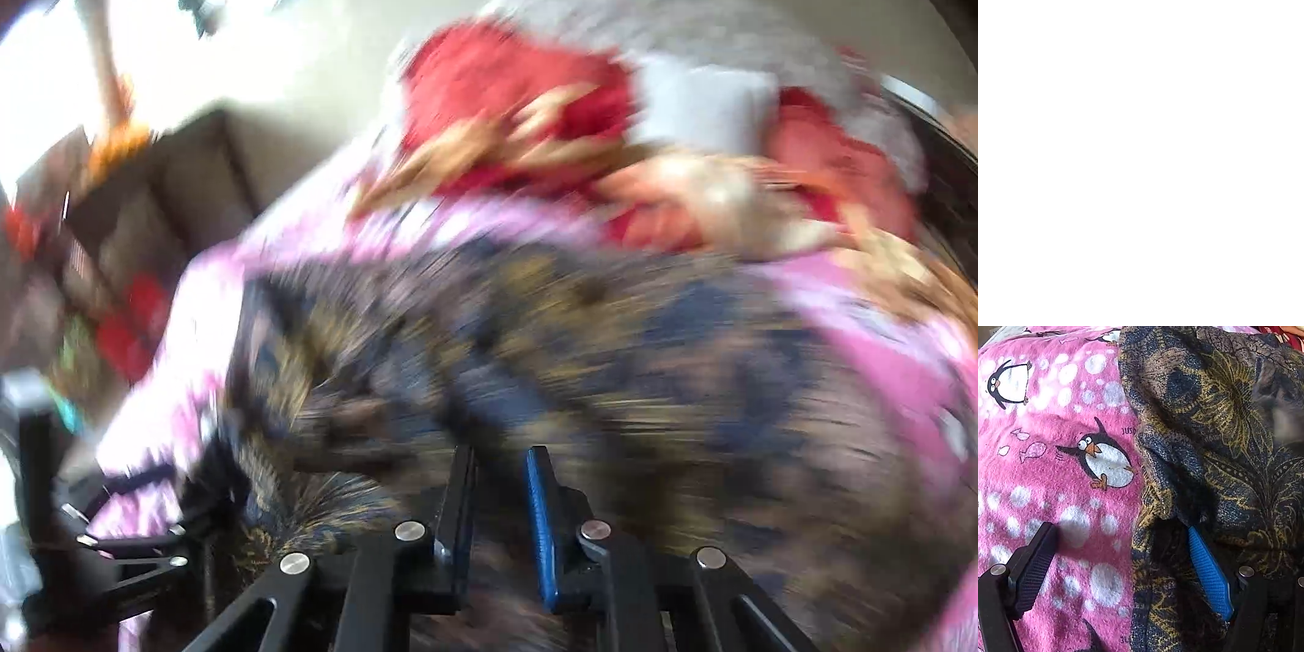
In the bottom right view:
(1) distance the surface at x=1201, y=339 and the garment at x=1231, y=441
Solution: Approx. 9 cm.
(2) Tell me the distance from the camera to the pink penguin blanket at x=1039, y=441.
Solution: Approx. 14 cm.
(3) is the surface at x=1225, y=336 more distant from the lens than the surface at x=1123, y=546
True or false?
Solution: True.
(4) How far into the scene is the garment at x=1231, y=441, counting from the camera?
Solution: Approx. 14 cm.
